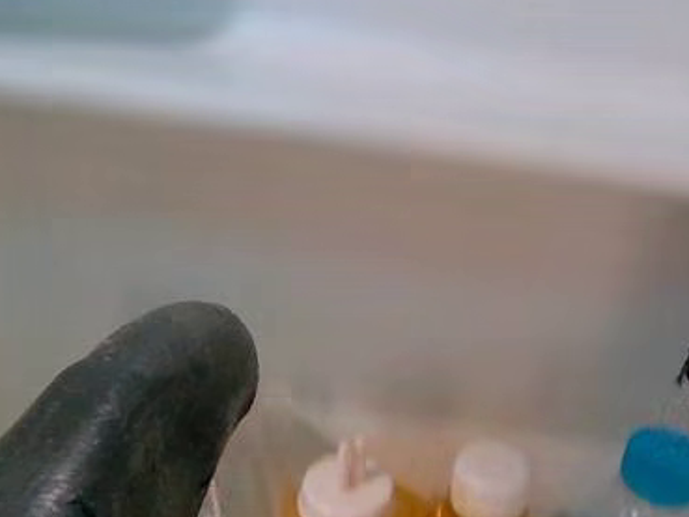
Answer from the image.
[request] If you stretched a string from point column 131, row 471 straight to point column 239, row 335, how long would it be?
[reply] Estimated: 3 cm.
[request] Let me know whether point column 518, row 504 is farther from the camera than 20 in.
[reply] no
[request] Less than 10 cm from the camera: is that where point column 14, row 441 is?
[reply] yes
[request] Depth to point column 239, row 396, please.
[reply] The depth is 10 cm.
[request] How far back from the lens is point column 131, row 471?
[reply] Around 7 cm.
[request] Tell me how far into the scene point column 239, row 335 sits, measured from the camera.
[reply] Somewhere near 10 cm.
